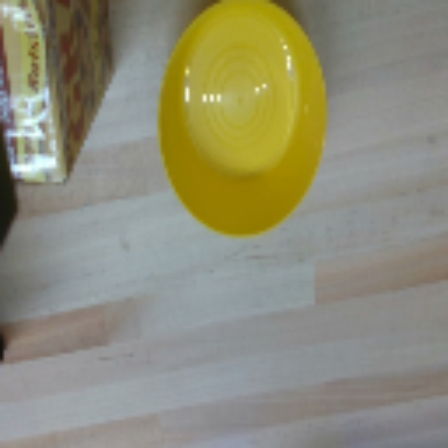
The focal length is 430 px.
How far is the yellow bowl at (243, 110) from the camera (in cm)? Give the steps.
Physical size: about 12.9 cm
Opposite edges: (159, 119), (323, 119)
Apparent size = 323 - 159 = 164 px
Depth = focal length * physical size / apparent size = 430 * 12.9 / 164 = 33.8 cm
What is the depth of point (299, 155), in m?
0.359
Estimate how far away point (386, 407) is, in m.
0.457
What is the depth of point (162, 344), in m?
0.432
